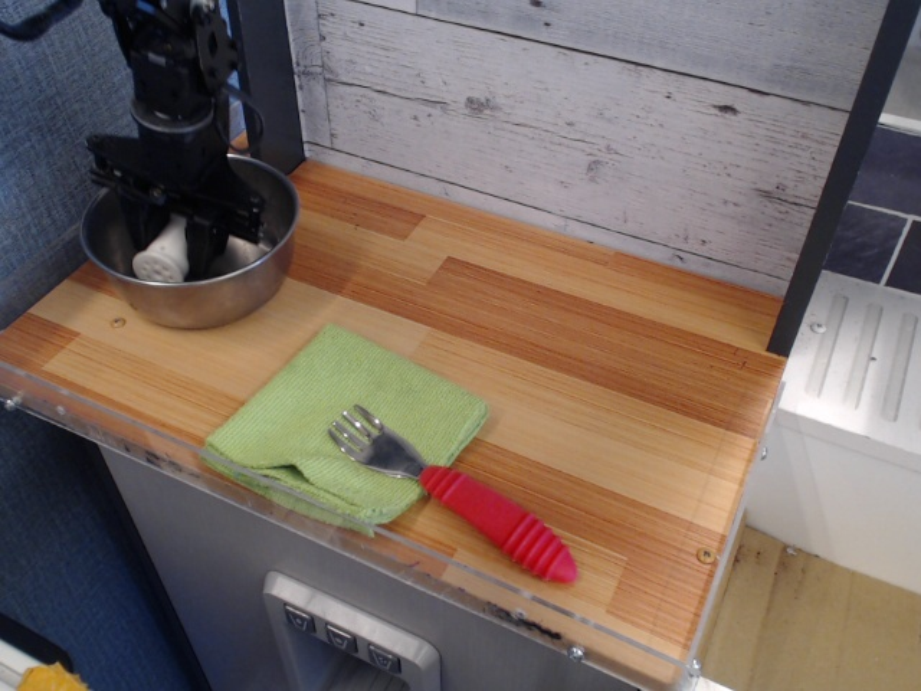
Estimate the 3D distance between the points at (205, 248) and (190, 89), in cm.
10.0
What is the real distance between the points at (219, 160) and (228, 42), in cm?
8.0
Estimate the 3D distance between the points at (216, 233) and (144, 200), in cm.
4.4
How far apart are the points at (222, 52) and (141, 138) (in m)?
0.07
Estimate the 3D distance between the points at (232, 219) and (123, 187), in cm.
6.1
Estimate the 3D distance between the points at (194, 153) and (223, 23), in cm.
7.2
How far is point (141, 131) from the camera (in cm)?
44.3
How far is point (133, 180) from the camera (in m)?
0.48
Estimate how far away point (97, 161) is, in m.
0.48
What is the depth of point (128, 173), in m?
0.48
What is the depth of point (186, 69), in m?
0.41
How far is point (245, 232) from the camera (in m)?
0.49
